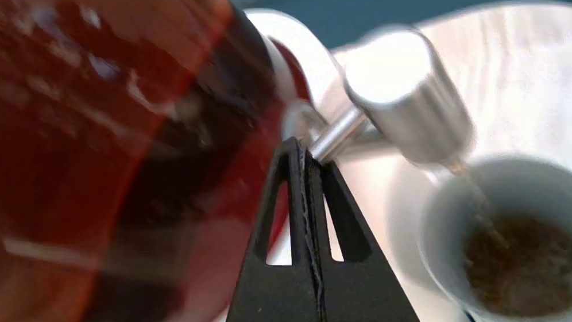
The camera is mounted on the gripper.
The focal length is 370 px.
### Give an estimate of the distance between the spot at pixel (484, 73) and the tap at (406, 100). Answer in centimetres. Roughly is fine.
It's about 33 centimetres.

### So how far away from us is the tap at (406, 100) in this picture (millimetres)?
It's about 96 millimetres away.

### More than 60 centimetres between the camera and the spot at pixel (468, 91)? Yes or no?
No

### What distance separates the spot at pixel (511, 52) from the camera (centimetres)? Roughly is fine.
Depth: 36 centimetres.

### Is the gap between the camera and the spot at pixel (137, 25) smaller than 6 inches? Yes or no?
Yes

